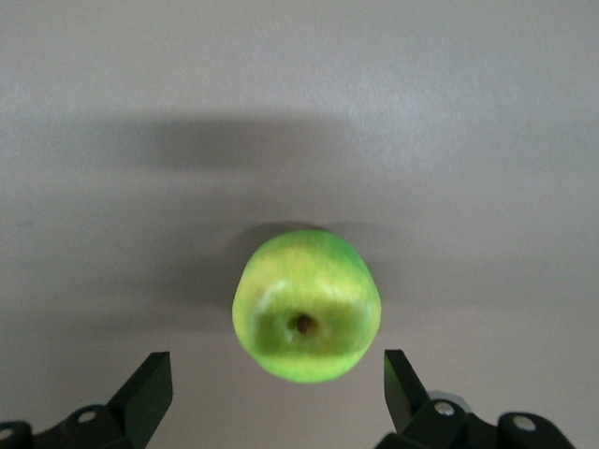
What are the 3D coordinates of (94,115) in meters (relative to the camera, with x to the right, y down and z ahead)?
(-0.124, -0.066, 0.215)

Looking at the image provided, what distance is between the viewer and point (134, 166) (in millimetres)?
222

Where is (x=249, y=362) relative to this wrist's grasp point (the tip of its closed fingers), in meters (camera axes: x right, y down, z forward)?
(-0.026, 0.038, 0.094)

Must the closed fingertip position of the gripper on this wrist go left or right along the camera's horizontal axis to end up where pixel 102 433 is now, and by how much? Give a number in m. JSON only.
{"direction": "left", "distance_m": 0.042}

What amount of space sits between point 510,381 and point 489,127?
7.15 inches

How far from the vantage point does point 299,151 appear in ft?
0.721

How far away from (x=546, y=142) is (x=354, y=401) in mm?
216

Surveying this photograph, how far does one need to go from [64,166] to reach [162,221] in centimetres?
6.8

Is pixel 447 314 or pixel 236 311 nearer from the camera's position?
pixel 236 311

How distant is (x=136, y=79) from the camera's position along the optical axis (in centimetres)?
20.9

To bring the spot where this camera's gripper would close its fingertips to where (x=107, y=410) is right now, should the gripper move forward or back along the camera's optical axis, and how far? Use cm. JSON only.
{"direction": "back", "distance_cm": 5.5}

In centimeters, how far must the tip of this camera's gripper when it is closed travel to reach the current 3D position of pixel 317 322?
2.7

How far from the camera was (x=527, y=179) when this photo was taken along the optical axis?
0.223 m

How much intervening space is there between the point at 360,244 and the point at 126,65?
0.176 meters

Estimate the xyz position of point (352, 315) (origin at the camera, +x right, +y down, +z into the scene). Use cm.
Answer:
(2.5, 4.4, 17.7)

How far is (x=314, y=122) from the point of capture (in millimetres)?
215

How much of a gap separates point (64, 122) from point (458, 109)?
0.773ft

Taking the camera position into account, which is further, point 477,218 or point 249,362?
point 249,362

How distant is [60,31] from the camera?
8.00 inches

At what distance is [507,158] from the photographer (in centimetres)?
22.0

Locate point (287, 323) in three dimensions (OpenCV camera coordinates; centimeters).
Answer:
(-0.7, 4.9, 18.1)

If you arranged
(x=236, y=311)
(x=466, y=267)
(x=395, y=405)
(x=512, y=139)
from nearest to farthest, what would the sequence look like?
1. (x=395, y=405)
2. (x=236, y=311)
3. (x=512, y=139)
4. (x=466, y=267)

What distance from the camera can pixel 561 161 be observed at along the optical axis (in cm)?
22.0

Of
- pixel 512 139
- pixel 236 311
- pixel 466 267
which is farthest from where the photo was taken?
pixel 466 267

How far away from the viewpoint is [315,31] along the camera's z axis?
0.203 meters

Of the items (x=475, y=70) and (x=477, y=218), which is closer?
(x=475, y=70)
